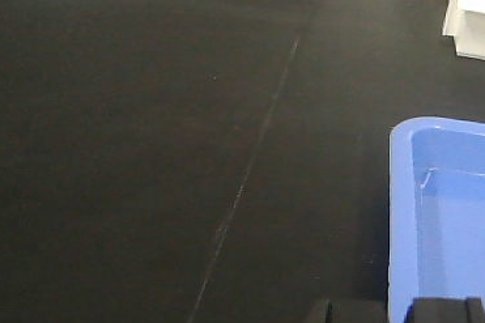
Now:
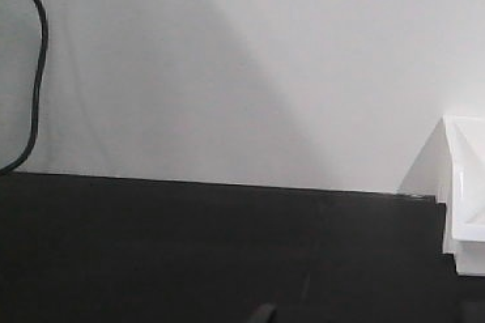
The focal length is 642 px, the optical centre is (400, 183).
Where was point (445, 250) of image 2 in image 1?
[445, 33]
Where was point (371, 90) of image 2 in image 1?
out of view
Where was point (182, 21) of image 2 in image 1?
out of view
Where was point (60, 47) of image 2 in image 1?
out of view
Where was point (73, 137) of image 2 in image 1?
out of view
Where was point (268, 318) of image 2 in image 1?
on the gripper
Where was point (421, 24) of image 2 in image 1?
out of view
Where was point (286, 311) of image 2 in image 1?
on the gripper
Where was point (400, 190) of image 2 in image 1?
out of view
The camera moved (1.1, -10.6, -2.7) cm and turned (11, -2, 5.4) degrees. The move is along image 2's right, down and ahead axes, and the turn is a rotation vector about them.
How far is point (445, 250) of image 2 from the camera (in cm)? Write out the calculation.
Match in image 1: (445, 33)
Lens distortion: small
Corrected for the turn = (445, 33) rotated by (-11, 2, -5.4) degrees = (458, 154)
Disparity in y = 154 − 250 = -96 px
Pixels from centre = 154 − 183 = -29 px
Depth = (focal length × move down − pixels from centre × move ahead) / disparity = (642 × (-10.6) − (-29) × (-2.7)) / (-96) = (-6805.2 − 78.3) / (-96) = -6883.5 / (-96) = 71.7 cm
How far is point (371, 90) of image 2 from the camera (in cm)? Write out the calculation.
Match in image 1: out of view, so can't triangulate
Depth ≈ 80.9 cm
